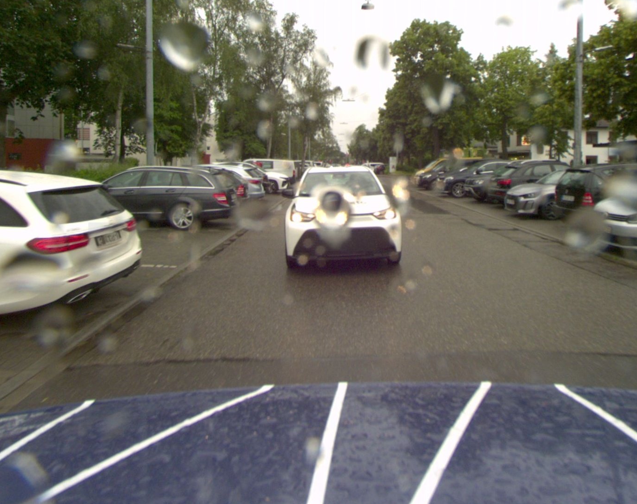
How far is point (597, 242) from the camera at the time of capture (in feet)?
24.6

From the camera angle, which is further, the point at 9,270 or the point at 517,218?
the point at 517,218

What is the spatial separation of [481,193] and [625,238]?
9.26 m

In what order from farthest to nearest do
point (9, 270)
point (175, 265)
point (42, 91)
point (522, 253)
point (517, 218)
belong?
point (42, 91) > point (517, 218) > point (522, 253) > point (175, 265) > point (9, 270)

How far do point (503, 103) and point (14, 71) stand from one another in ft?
107

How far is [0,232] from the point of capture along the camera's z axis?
4.01 metres

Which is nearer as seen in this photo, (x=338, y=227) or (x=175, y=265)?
(x=338, y=227)

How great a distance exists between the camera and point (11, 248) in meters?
3.94

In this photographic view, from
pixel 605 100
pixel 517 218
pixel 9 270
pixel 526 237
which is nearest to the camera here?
pixel 9 270

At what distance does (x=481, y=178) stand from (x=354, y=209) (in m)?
11.9

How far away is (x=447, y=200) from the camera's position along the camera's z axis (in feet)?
61.3

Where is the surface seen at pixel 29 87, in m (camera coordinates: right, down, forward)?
(-14.49, -8.30, 21.08)

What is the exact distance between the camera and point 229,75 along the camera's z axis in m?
30.6

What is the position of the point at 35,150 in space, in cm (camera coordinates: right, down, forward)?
(-2199, -810, 3357)

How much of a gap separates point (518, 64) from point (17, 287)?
3716cm

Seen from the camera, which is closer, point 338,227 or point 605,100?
point 338,227

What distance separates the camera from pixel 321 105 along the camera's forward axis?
155 feet

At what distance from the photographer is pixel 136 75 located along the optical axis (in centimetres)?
1966

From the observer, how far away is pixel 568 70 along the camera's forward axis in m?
20.1

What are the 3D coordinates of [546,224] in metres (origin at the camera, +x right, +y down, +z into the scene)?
(6.36, -0.77, 11.44)

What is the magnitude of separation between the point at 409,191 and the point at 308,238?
20.9 meters

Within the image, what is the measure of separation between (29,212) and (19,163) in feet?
119

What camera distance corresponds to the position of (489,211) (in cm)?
1423
